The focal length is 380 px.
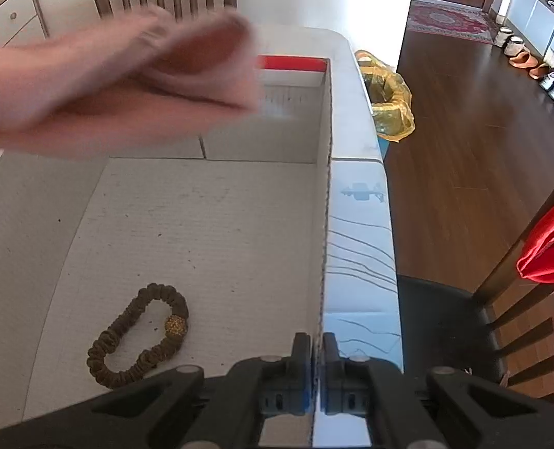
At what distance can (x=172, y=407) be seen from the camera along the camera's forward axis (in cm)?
7.0

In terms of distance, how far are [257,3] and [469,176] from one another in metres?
0.986

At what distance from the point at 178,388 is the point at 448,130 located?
1.629 metres

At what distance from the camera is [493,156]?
1353 millimetres

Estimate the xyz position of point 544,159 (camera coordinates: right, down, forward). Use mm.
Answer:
(1145, -310, 1338)

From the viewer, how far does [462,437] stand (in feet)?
0.193

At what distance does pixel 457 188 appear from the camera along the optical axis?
1.252 m

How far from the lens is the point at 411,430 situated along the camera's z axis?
58 millimetres

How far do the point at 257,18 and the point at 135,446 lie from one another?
132.1cm

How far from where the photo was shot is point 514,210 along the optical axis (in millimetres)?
1181

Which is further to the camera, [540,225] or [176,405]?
[540,225]

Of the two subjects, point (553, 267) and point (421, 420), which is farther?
point (553, 267)

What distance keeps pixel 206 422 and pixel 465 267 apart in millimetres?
1160

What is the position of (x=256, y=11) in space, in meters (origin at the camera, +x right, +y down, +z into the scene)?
(-0.088, -0.718, 1.133)

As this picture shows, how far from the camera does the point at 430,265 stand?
107.1 centimetres

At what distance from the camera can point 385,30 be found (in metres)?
1.150

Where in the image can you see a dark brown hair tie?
(138, 335)

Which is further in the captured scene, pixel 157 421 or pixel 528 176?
pixel 528 176
